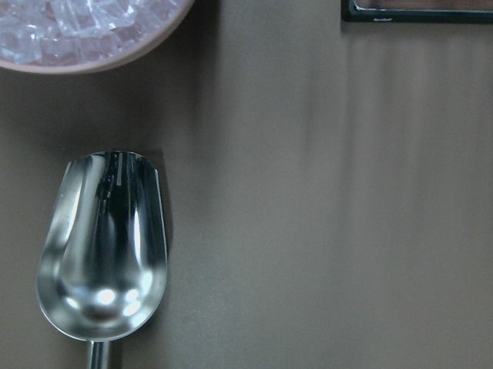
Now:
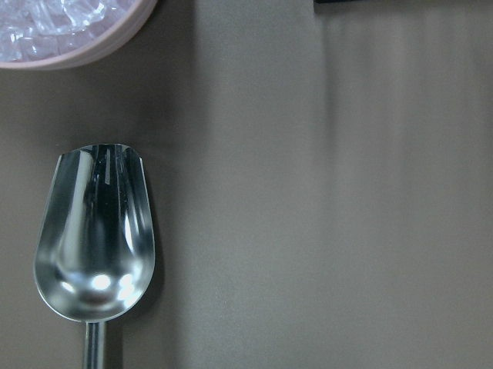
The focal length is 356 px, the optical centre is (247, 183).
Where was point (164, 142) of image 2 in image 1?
[179, 153]
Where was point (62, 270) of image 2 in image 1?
[66, 284]
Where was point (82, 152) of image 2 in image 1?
[94, 157]
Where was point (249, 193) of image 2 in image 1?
[263, 209]
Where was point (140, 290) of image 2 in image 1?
[149, 308]
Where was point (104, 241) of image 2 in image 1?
[112, 253]
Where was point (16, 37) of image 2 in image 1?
[36, 37]
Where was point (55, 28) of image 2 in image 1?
[80, 29]
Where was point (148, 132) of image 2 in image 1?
[162, 141]
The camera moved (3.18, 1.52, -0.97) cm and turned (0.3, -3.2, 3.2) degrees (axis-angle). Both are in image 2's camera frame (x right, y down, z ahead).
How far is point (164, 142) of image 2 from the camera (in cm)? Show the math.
In image 1: (179, 153)
Lens distortion: small
Corrected for the turn = (179, 153) rotated by (-0.3, 3.2, -3.2) degrees = (198, 158)
Disparity in x = 198 - 164 = 34 px
Pixels from centre = 198 - 247 = -49 px
Depth = (focal length * move right - pixels from centre * move ahead) / disparity = (356 * 3.18 - (-49) * (-0.97)) / 34 = (1132.08 - 47.53) / 34 = 1084.55 / 34 = 31.9 cm
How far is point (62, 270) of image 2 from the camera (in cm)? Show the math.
In image 1: (66, 284)
Lens distortion: small
Corrected for the turn = (66, 284) rotated by (-0.3, 3.2, -3.2) degrees = (96, 293)
Disparity in x = 96 - 62 = 34 px
Pixels from centre = 96 - 247 = -151 px
Depth = (focal length * move right - pixels from centre * move ahead) / disparity = (356 * 3.18 - (-151) * (-0.97)) / 34 = (1132.08 - 146.47) / 34 = 985.61 / 34 = 29.0 cm
